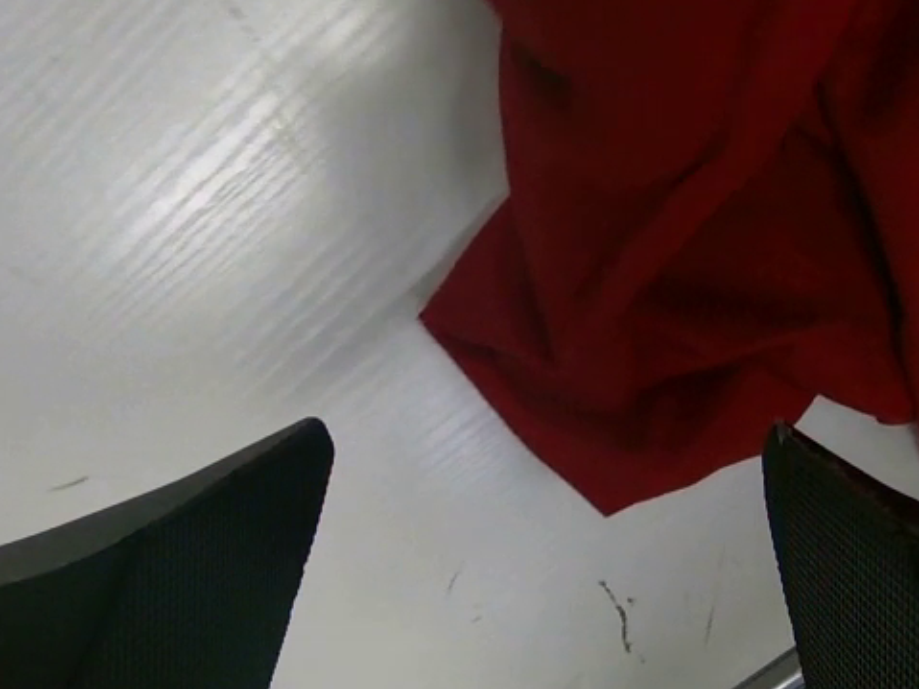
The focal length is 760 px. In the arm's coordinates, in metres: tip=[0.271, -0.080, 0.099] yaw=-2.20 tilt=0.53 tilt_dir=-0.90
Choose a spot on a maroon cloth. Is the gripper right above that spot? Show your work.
Maroon cloth: at (847, 137)
Spot straight below the gripper: (513, 315)
Gap right in the image ≈ 0.094 m
Gap up in the image ≈ 0.050 m
Image right, in the arm's axes = (cos(yaw), sin(yaw)) = (cos(-2.20), sin(-2.20)) = (-0.589, -0.808)
Image up, in the arm's axes = (-sin(yaw), cos(yaw)) = (0.808, -0.589)
Move = gap right × image right + gap up × image up = 0.094 × (-0.589, -0.808) + 0.050 × (0.808, -0.589) = (-0.015, -0.105) m
Goal = tip + move = (0.271, -0.080) + (-0.015, -0.105) = (0.256, -0.185) m
Length of the move = √((-0.015)² + (-0.105)²) = 0.106 m
Lined up (within 0.02 m)? 0.106 ≥ 0.02, so no
